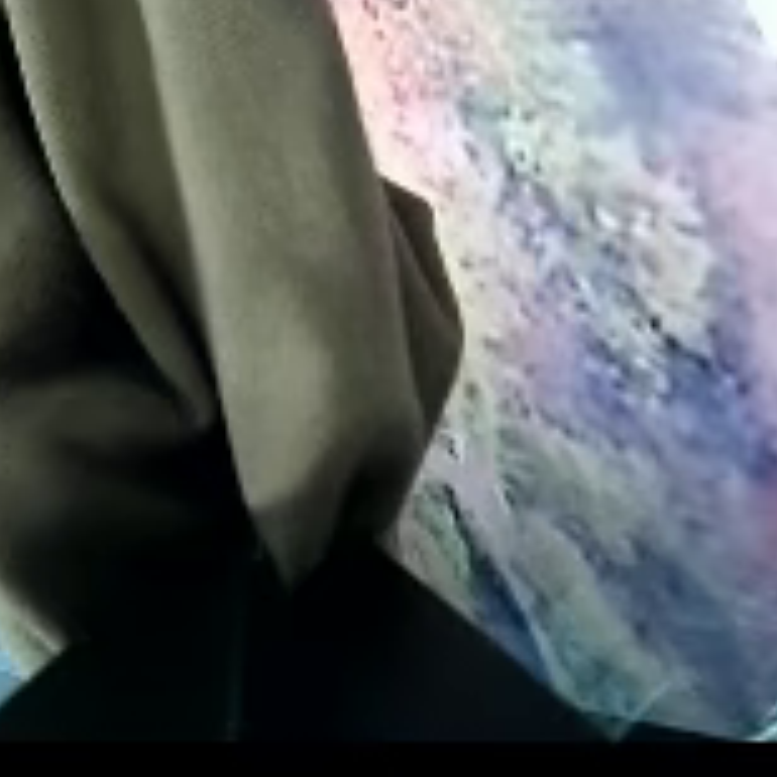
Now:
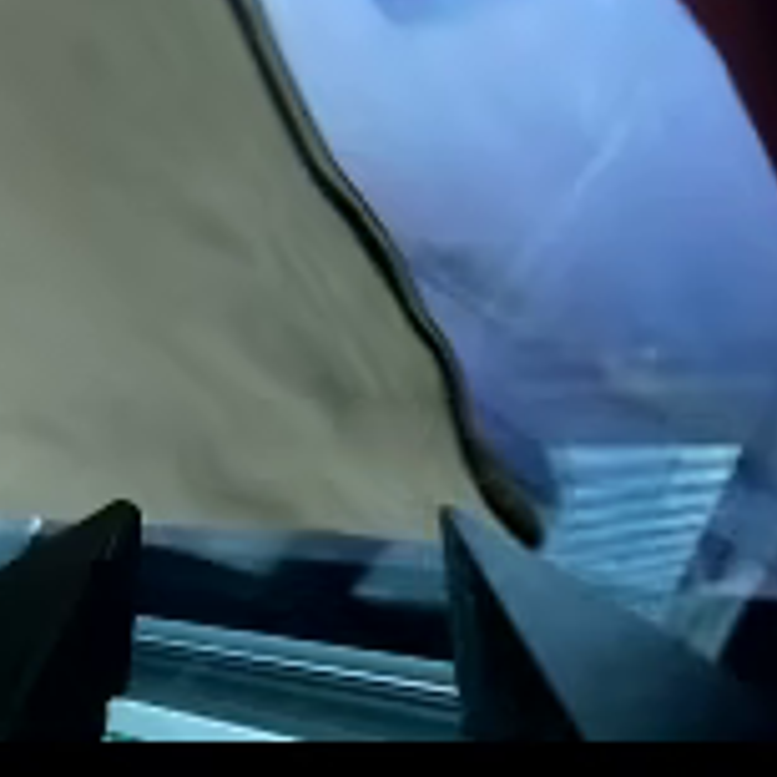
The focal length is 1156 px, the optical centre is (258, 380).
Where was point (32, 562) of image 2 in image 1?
on the gripper
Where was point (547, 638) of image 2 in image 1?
on the gripper
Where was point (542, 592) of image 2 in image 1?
on the gripper
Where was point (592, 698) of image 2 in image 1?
on the gripper
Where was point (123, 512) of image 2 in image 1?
on the gripper
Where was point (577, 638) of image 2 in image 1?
on the gripper
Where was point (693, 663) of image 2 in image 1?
on the gripper
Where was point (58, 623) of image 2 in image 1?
on the gripper
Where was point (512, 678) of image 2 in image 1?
on the gripper
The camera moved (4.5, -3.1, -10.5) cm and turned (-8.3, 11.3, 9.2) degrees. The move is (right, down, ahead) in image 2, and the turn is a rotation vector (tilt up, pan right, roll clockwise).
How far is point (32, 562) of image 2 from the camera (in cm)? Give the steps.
Same point in image 1: it moves with the camera, so can't triangulate
Depth by eye ≈ 14.1 cm
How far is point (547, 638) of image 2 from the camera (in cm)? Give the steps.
Same point in image 1: it moves with the camera, so can't triangulate
Depth by eye ≈ 12.2 cm
